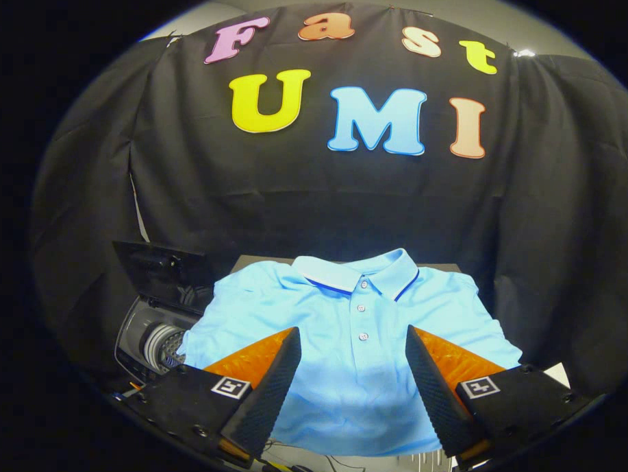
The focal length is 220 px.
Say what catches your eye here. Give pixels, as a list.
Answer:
- counter (243, 262)

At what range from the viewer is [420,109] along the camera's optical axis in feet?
2.140

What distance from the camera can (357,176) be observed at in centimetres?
82.3

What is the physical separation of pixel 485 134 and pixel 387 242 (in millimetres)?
734

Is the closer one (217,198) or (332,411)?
(332,411)

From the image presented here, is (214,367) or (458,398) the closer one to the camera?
(458,398)

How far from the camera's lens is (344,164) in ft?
2.645

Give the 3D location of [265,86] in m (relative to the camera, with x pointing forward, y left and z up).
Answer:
(0.669, 0.229, 0.658)

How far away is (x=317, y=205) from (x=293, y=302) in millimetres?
677

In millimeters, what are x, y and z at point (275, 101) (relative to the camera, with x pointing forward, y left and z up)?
(707, 178, 581)

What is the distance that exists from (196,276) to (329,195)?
2.019 ft

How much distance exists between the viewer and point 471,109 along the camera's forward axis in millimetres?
610

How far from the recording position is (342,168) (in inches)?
32.04

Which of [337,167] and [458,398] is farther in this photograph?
[337,167]

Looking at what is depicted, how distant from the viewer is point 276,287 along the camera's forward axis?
11.26 inches

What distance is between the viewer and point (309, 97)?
683mm

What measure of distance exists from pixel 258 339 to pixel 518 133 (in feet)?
4.028

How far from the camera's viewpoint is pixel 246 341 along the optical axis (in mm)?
209
